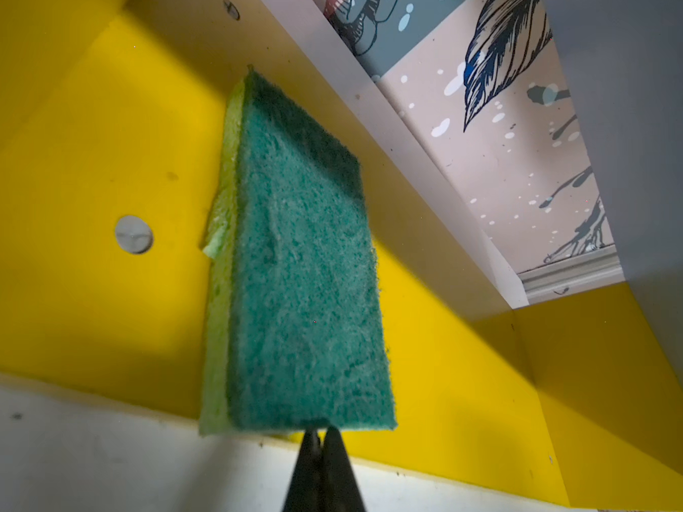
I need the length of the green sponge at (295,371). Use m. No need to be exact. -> 0.12 meters.
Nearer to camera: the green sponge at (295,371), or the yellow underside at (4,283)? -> The yellow underside.
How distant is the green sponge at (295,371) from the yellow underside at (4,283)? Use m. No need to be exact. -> 0.07 meters.
